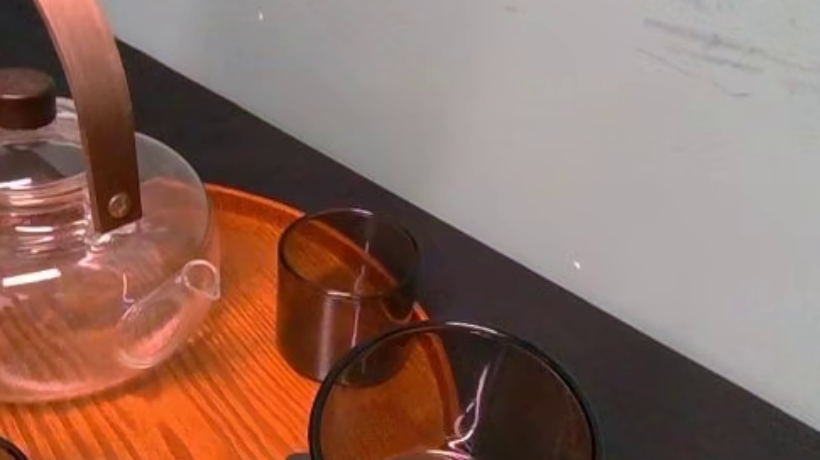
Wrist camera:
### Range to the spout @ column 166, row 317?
Roughly 26.4 centimetres.

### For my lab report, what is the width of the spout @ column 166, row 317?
Roughly 2.4 centimetres.

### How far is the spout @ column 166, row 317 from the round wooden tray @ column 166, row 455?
Roughly 5.9 centimetres.

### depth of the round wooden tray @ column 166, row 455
Roughly 27.5 centimetres.

